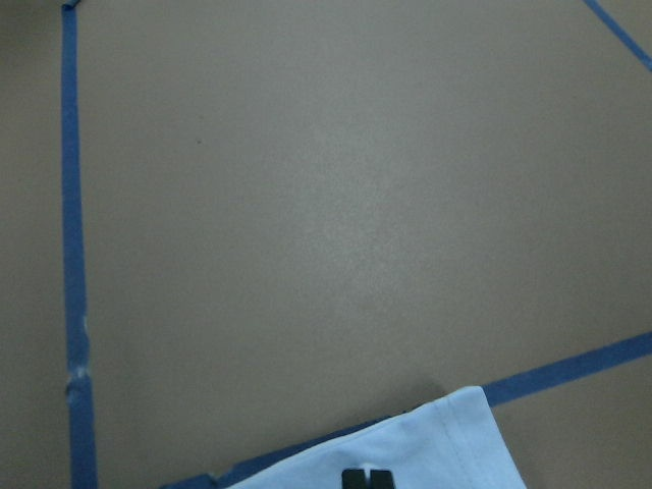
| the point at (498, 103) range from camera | 31.7 cm. |
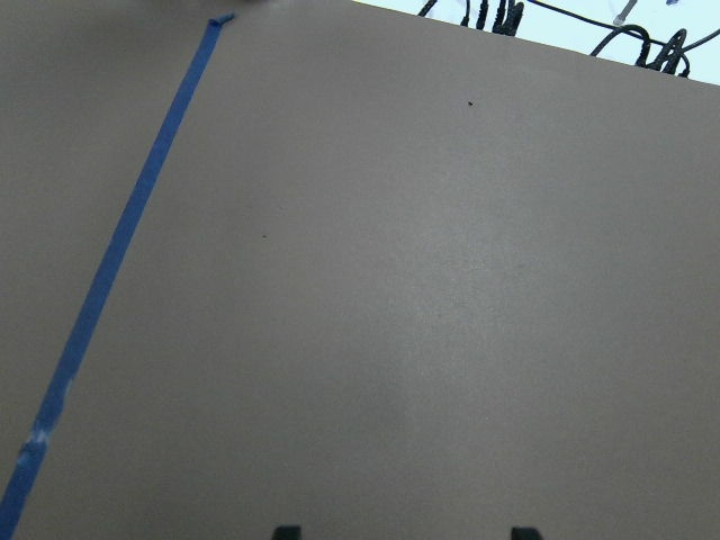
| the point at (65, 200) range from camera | 29.0 cm. |
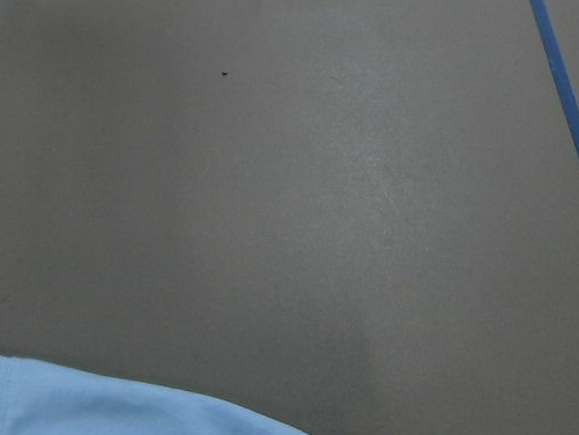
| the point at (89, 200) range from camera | 29.9 cm. |
